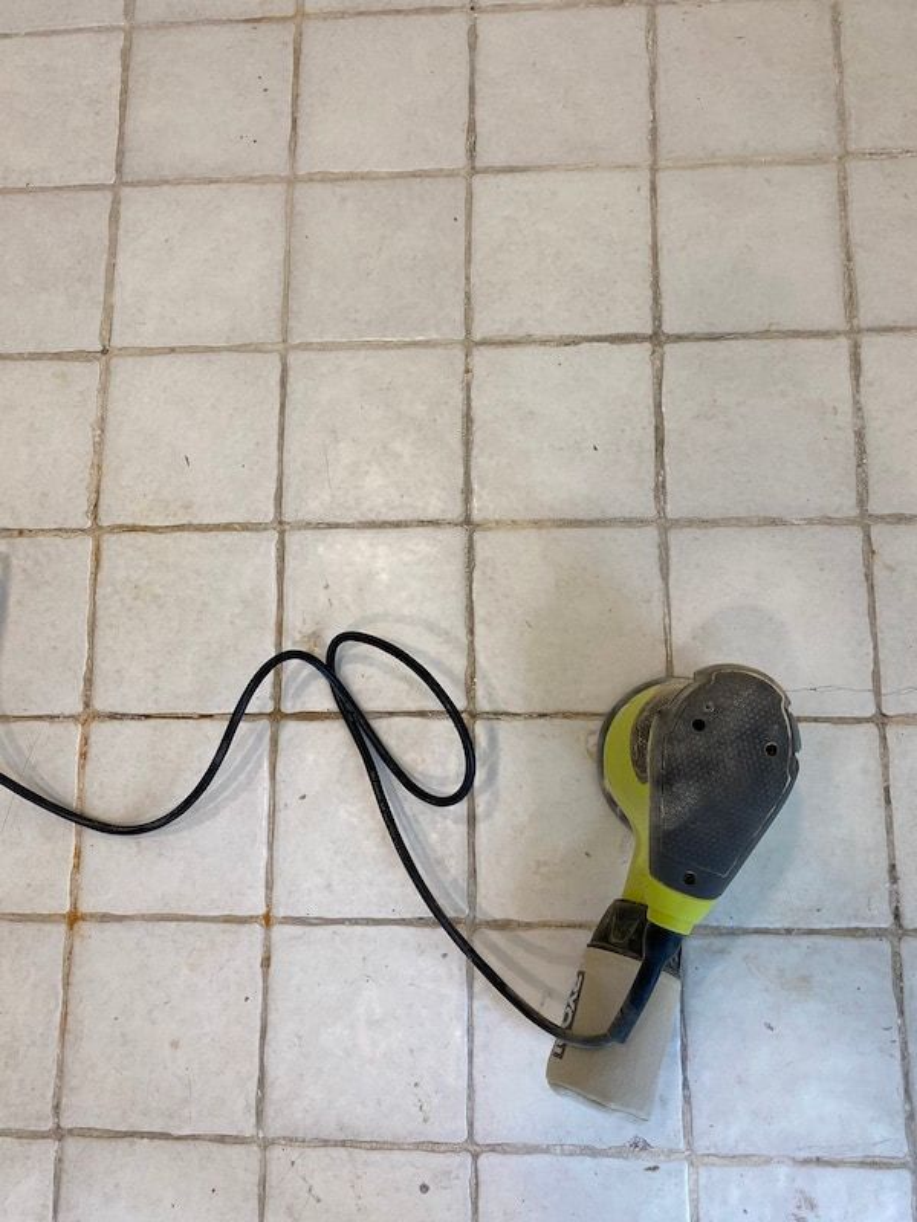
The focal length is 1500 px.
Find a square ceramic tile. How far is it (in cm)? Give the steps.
Location: (793, 1047)
Endpoints: (720, 938), (870, 1157)
Span in pixels = √((870 - 720)² + (1157 - 938)²) = 265 px
Physical span ≈ 16.8 cm
Distance = focal length · physical span / span in pixels = 1500 · 16.8 / 265 = 95.1 cm
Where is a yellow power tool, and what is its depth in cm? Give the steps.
Location: (679, 860)
Endpoints: (593, 1102), (734, 668)
Span in pixels = √((734 - 593)² + (1102 - 668)²) = 456 px
Physical span ≈ 26.8 cm
Distance = focal length · physical span / span in pixels = 1500 · 26.8 / 456 = 88.2 cm
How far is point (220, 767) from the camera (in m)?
1.003
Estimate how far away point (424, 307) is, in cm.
104.3
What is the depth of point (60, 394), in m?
1.057
